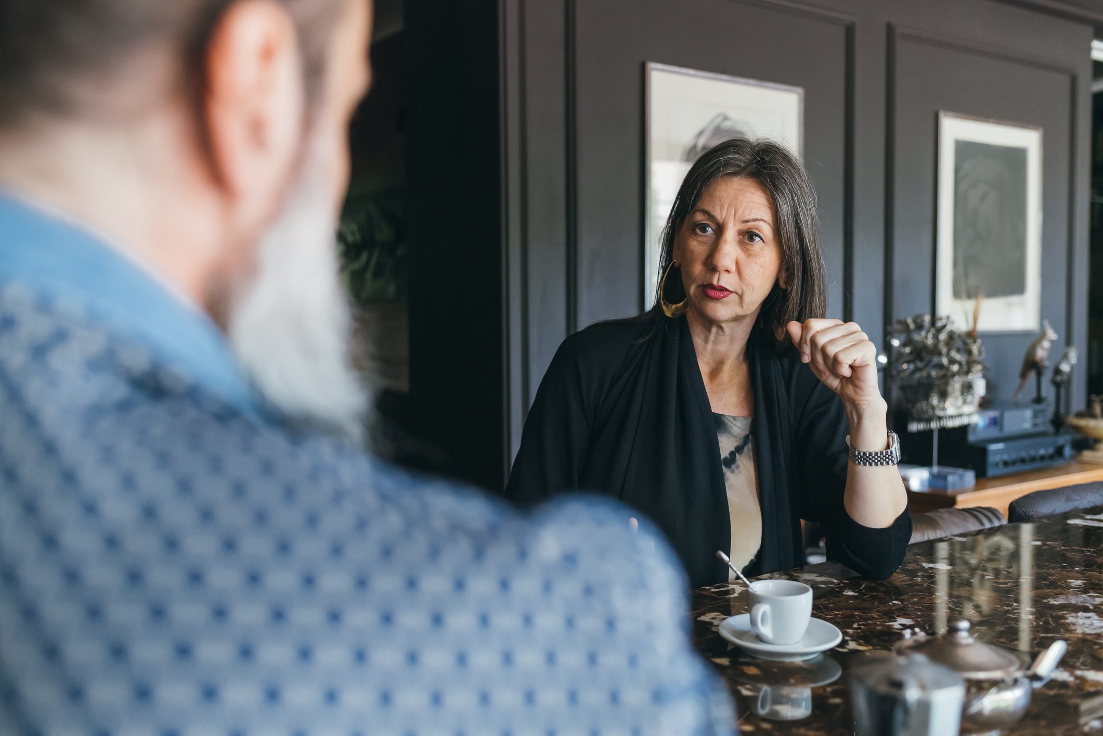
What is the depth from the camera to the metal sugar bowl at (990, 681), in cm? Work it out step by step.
Edge pixels: (893, 647), (1050, 680)
Actual size across the view ≈ 17.9 cm
Apparent size = √((1050 − 893)² + (680 − 647)²) = 160 px
Focal length ≈ 850 px
Distance from the camera = focal length × actual size ÷ apparent size = 850 × 17.9 ÷ 160 = 95.1 cm
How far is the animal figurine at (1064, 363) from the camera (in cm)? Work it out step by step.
Edge pixels: (1072, 345), (1057, 387)
Actual size across the view ≈ 22.1 cm
Apparent size = √((1072 − 1057)² + (387 − 345)²) = 45 px
Distance from the camera = focal length × actual size ÷ apparent size = 850 × 22.1 ÷ 45 = 417.4 cm
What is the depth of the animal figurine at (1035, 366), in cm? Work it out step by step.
Edge pixels: (1051, 327), (1034, 401)
Actual size across the view ≈ 35.4 cm
Apparent size = √((1051 − 1034)² + (401 − 327)²) = 76 px
Distance from the camera = focal length × actual size ÷ apparent size = 850 × 35.4 ÷ 76 = 395.9 cm
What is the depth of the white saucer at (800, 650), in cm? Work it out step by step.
Edge pixels: (719, 632), (841, 639)
Actual size across the view ≈ 15.8 cm
Apparent size = √((841 − 719)² + (639 − 632)²) = 122 px
Distance from the camera = focal length × actual size ÷ apparent size = 850 × 15.8 ÷ 122 = 110.1 cm
